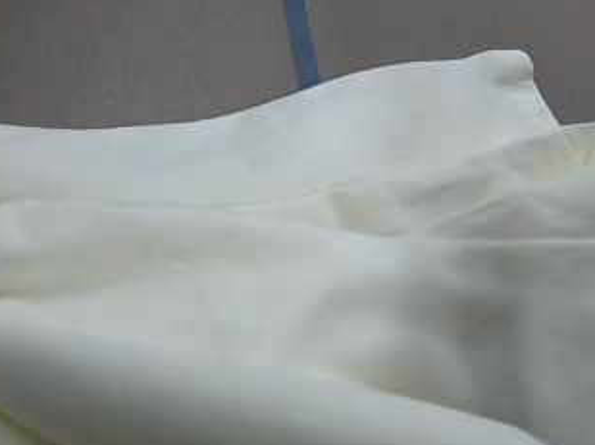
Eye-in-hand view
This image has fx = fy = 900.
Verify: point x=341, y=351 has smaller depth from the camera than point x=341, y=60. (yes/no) Yes
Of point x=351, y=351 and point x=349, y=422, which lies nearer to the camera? Point x=349, y=422
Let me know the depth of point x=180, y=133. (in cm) Around 28.5 cm
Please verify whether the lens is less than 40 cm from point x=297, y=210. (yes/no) Yes
